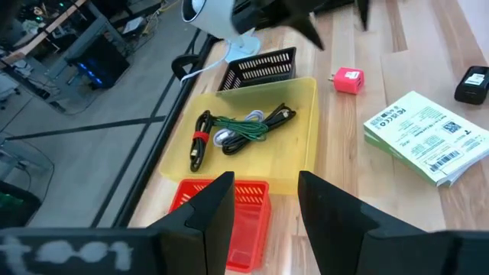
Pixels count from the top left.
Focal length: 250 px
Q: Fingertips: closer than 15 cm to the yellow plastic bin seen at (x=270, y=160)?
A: No
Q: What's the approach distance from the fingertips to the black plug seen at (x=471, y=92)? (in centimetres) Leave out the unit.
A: 22.8
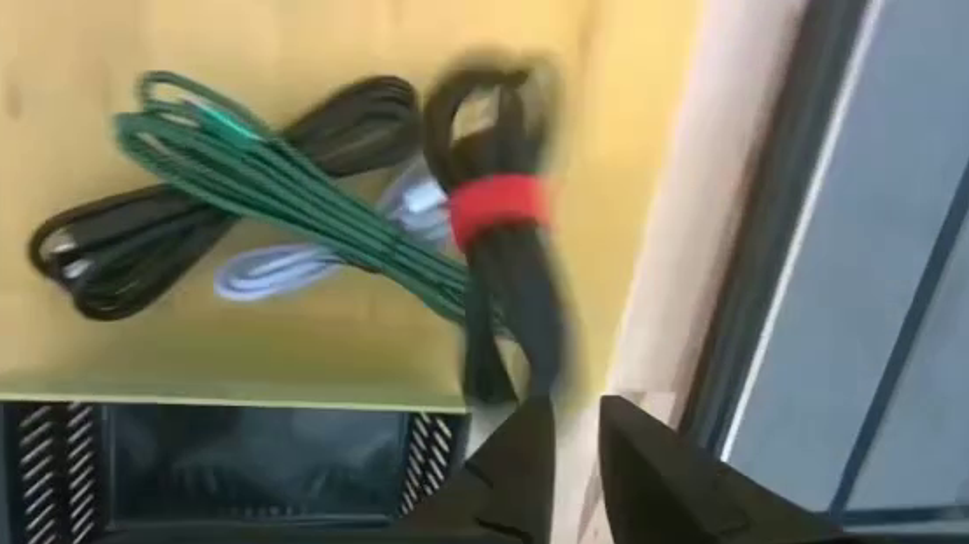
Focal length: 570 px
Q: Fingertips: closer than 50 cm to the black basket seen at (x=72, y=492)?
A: Yes
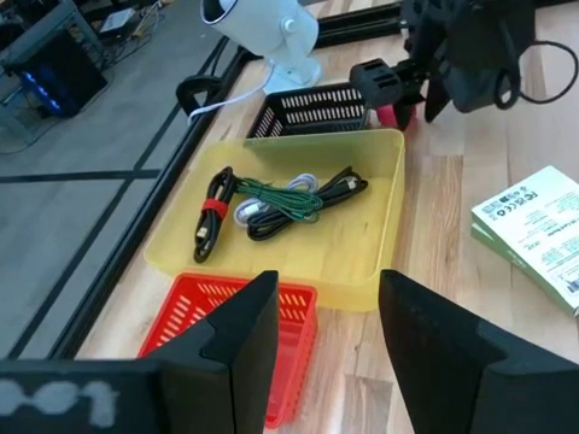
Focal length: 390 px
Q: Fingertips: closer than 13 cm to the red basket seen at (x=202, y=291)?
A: No
